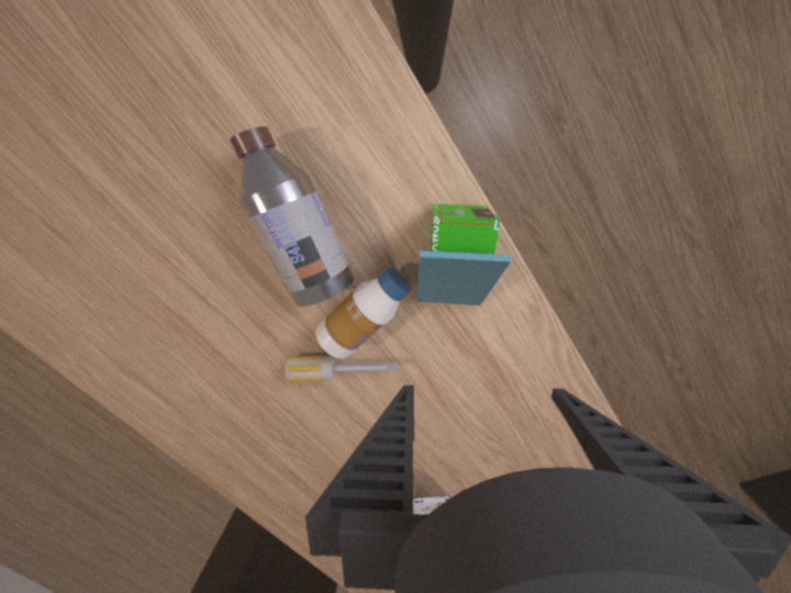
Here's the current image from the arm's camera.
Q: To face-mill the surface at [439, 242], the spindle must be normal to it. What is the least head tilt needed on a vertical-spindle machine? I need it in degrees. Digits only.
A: 0
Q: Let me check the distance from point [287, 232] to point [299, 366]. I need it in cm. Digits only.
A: 16
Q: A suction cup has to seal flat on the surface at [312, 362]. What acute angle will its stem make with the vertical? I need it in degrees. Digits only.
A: 67
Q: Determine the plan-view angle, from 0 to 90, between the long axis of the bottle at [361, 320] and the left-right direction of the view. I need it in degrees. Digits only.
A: 46
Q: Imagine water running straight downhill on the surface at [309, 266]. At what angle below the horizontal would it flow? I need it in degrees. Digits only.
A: 20
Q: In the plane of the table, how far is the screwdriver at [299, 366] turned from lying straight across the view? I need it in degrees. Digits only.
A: 5
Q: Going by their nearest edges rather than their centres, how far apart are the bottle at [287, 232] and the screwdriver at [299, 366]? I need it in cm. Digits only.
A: 8
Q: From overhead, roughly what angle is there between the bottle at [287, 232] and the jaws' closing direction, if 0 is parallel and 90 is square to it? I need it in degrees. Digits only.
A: 71
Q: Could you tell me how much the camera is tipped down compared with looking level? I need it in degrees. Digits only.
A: 64
